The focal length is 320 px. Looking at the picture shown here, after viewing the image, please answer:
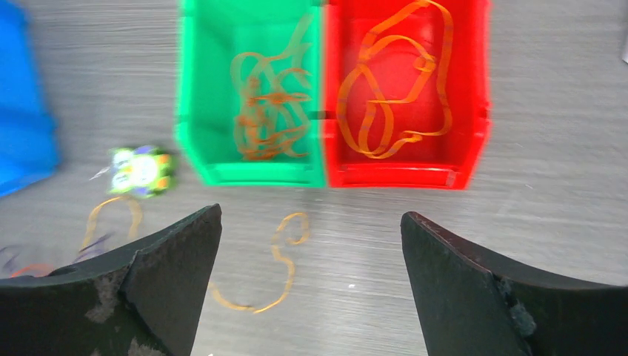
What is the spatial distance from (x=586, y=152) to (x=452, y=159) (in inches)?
4.98

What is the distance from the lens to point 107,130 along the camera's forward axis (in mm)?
366

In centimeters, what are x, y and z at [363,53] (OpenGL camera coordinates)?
(4.8, 12.5, -31.9)

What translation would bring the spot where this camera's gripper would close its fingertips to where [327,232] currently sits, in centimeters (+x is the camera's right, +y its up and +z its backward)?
(1.5, -3.7, -17.4)

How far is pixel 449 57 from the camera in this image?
290 mm

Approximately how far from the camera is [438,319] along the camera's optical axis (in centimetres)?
10.4

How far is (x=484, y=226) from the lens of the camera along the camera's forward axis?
0.299m

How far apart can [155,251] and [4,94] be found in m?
0.387

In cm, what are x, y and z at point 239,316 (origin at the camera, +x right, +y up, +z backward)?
(-8.1, -14.5, -33.7)

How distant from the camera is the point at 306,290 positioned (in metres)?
0.325

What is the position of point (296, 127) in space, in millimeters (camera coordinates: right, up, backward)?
(-20, 53, -327)

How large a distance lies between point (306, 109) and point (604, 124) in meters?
0.272

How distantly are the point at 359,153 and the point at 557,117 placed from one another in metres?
0.183

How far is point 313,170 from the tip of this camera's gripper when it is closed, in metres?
0.134

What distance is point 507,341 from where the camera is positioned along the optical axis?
0.224ft

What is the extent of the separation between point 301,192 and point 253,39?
169 millimetres

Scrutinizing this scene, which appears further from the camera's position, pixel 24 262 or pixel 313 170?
pixel 24 262

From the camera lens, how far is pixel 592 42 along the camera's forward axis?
0.288 m

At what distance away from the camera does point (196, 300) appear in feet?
0.397

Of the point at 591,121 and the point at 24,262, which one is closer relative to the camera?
the point at 591,121

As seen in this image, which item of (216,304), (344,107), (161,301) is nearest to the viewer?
(161,301)

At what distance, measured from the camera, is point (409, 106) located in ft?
1.021

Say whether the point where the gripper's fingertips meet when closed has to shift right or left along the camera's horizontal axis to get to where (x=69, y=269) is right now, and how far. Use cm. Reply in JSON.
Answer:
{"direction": "left", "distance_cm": 5.7}

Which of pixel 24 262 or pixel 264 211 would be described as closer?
pixel 264 211

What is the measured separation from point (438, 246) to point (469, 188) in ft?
0.739

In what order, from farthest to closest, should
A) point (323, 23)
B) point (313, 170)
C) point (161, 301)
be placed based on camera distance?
point (313, 170), point (323, 23), point (161, 301)

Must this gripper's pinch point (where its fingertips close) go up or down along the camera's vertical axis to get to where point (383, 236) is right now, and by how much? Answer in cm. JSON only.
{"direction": "down", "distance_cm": 3.9}
